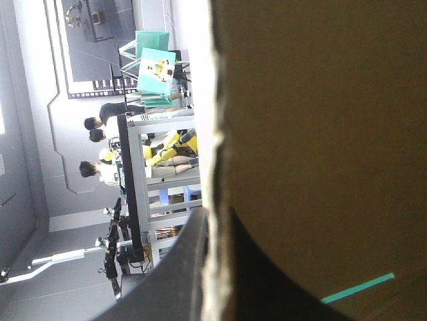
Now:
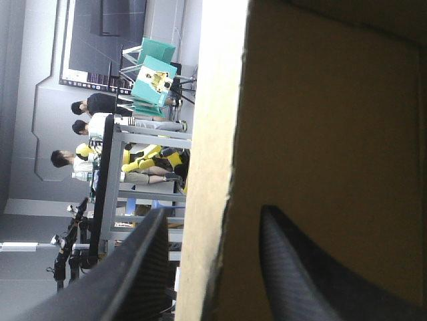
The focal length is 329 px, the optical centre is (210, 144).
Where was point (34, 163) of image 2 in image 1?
[65, 179]
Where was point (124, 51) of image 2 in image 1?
[120, 49]
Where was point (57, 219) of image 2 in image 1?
[99, 226]
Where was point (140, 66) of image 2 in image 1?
[139, 60]
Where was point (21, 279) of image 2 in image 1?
[79, 289]
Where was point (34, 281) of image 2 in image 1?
[92, 288]
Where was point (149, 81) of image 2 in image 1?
[151, 73]
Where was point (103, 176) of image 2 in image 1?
[128, 172]
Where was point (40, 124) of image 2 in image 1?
[60, 141]
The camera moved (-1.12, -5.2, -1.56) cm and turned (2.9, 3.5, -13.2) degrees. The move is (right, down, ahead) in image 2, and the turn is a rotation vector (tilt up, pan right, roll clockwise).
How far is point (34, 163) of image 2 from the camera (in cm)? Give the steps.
Same point in image 1: (65, 179)
Lens distortion: small
With the camera's turn undone = (65, 179) rotated by (-2.9, -3.5, 13.2) degrees = (33, 159)
Parallax in y = 159 − 163 = -4 px, too small to triangulate
Depth ≈ 556.0 cm
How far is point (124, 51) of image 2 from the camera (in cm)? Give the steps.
Same point in image 1: (120, 49)
Lens distortion: small
With the camera's turn undone = (120, 49) rotated by (-2.9, -3.5, 13.2) degrees = (122, 45)
Parallax in y = 45 − 51 = -6 px, too small to triangulate
Depth ≈ 335.1 cm
